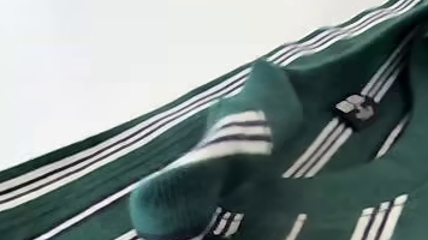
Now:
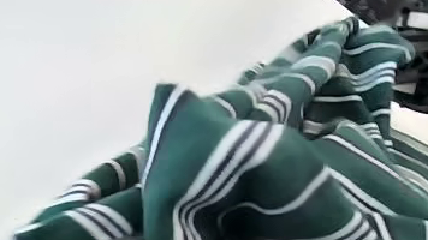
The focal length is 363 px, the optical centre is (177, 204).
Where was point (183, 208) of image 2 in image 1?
moved
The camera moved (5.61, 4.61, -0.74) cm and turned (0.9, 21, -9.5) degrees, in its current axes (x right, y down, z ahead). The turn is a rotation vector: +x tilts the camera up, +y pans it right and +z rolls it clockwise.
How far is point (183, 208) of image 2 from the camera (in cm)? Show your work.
Same point in image 1: it moved, so can't triangulate
Estimated depth ≈ 8.0 cm
